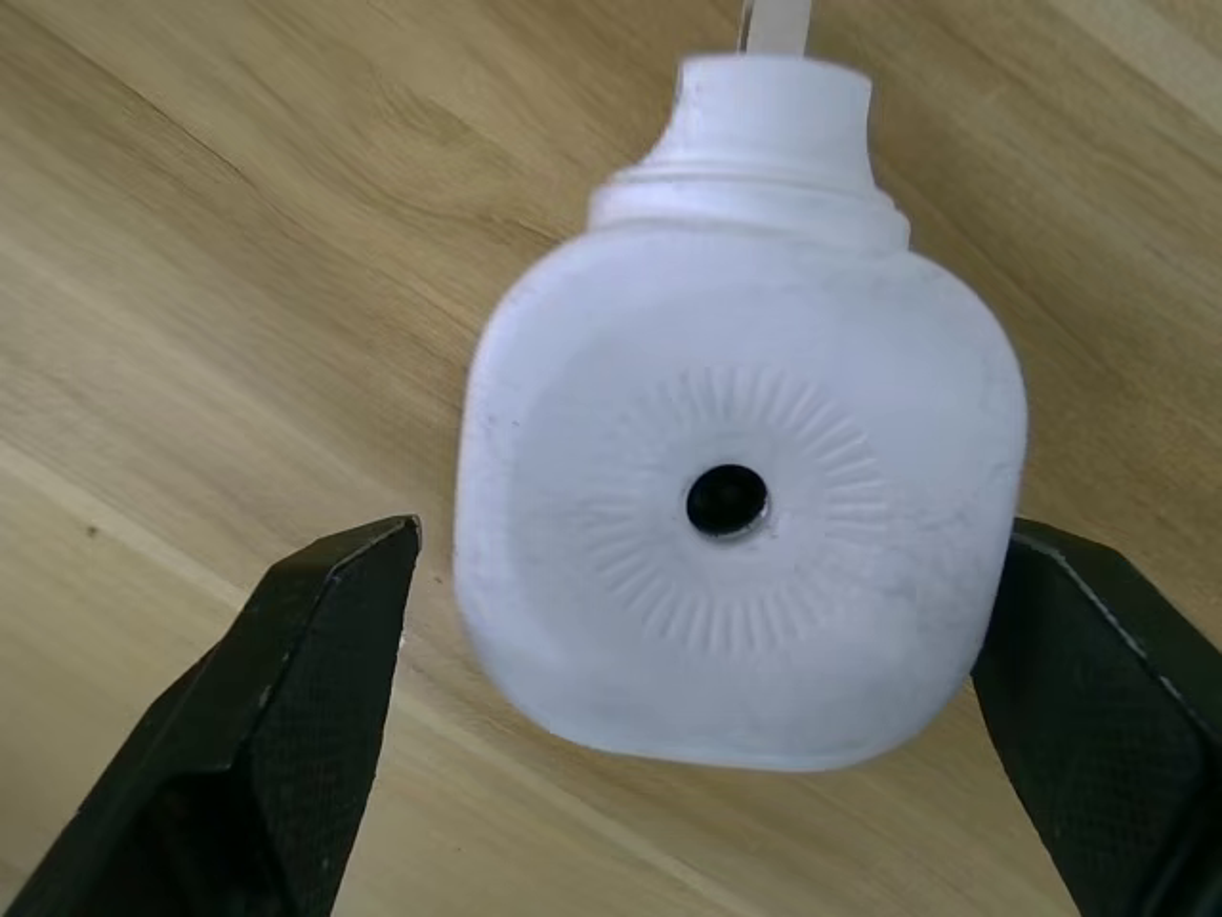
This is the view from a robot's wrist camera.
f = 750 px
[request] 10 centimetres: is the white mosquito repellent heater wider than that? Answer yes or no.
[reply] no
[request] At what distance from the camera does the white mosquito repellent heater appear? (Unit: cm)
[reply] 8.0
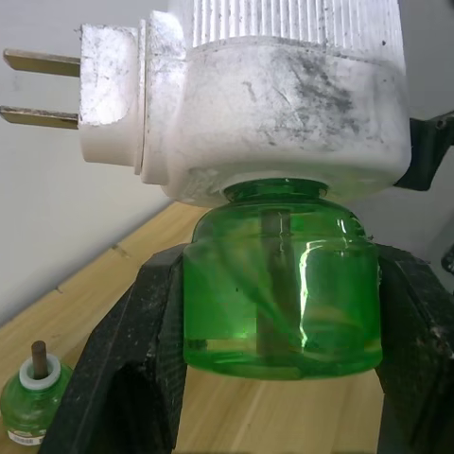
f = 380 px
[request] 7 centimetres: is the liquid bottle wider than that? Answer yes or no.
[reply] no
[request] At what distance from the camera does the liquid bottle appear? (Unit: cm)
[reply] 6.9
